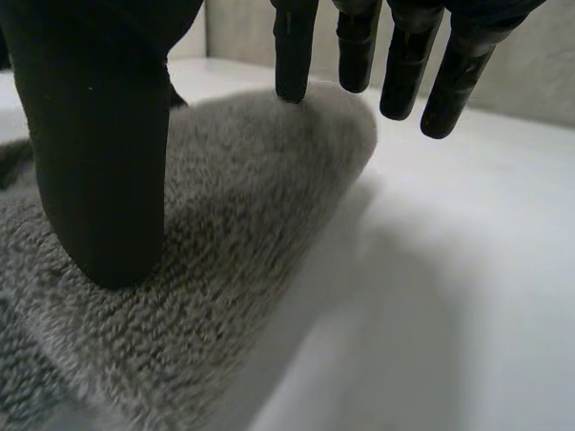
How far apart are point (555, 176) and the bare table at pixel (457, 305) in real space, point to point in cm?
23.5 cm

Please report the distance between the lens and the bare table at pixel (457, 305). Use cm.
20.9 cm

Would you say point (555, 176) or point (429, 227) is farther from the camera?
point (555, 176)

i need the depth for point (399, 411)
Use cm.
15.5 cm

